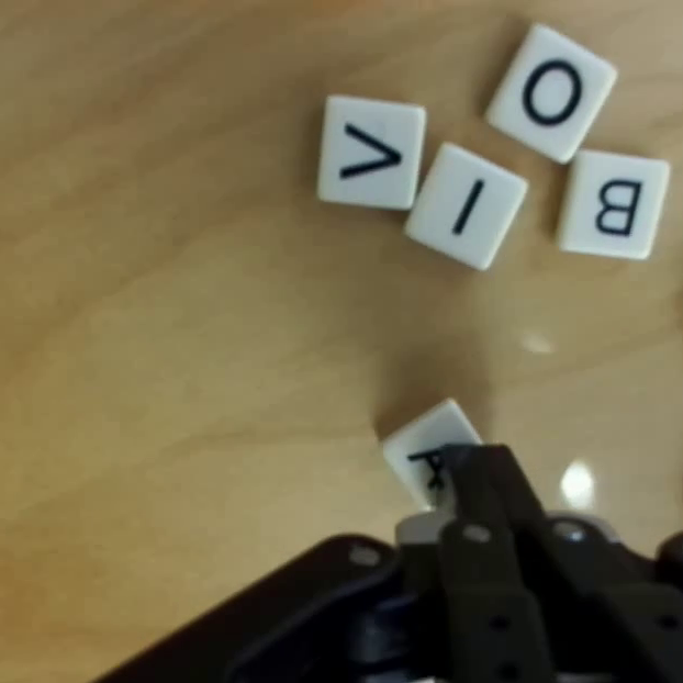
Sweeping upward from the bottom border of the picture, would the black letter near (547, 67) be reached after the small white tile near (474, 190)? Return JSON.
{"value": "yes"}

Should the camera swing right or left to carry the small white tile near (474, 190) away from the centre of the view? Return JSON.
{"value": "left"}

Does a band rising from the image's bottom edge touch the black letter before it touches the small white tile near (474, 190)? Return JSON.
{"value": "no"}

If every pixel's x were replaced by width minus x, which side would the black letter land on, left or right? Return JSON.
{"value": "left"}

